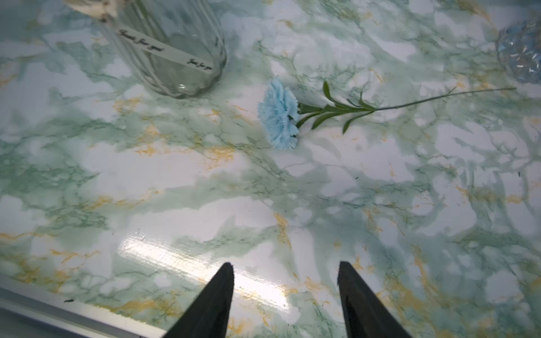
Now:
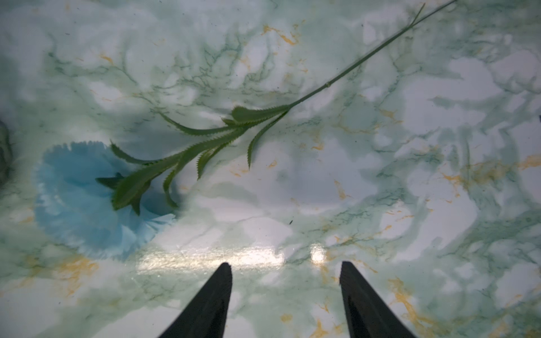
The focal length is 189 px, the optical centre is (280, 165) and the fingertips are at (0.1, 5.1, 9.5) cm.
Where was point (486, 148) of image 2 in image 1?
[484, 179]
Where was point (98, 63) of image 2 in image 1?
[280, 54]
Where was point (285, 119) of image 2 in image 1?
[368, 116]
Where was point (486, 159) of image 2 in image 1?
[484, 186]
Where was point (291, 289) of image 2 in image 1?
[345, 224]
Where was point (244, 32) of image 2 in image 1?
[358, 67]
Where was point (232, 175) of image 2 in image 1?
[330, 136]
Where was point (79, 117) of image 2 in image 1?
[259, 74]
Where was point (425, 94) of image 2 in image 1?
[450, 133]
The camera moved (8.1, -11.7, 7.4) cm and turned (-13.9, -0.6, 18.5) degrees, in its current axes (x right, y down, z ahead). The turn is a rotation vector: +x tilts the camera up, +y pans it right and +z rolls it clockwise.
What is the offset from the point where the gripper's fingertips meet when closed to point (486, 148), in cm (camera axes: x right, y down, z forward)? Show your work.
Same point in image 1: (484, 179)
Lens distortion: small
Without the rotation = (484, 179) rotated by (13.9, 0.6, -18.5) degrees = (486, 63)
Disparity in y = 63 − 148 = -85 px
Pixels from centre = 63 − 165 = -102 px
Depth = (focal length × move down − pixels from centre × move ahead) ÷ disparity = (189 × (-11.7) − (-102) × 7.4) ÷ (-85) = (-2211.3 − (-754.8)) ÷ (-85) = -1456.5 ÷ (-85) = 17.1 cm
Right of the camera = (x − centre x) × depth ÷ focal length = (486 − 280) × 17.1 ÷ 189 = 18.6 cm
Down from the camera = (y − centre y) × depth ÷ focal length = (148 − 165) × 17.1 ÷ 189 = -1.5 cm
From the fingertips = (right, down, depth) − fingertips = (18.6, -1.5, 17.1) − (0.1, 5.1, 9.5) = (18.5, -6.6, 7.6) cm
Between the fingers? no
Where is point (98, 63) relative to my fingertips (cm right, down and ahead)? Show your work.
Same point in image 1: (280, 54)
Lens distortion: small
Without the rotation = (280, 54) rotated by (13.9, 0.6, -18.5) degrees = (232, -11)
Disparity in x = 232 − 98 = 134 px
Pixels from centre = 232 − 280 = -48 px
Depth = (focal length × move right − pixels from centre × move ahead) ÷ disparity = (189 × 8.1 − (-48) × 7.4) ÷ 134 = (1530.9 − (-355.2)) ÷ 134 = 1886.1 ÷ 134 = 14.1 cm
Right of the camera ≈ -13.7 cm
Down from the camera ≈ -7.0 cm
From the fingertips = (right, down, depth) − fingertips = (-13.7, -7.0, 14.1) − (0.1, 5.1, 9.5) = (-13.8, -12.1, 4.6) cm
Between the fingers? no
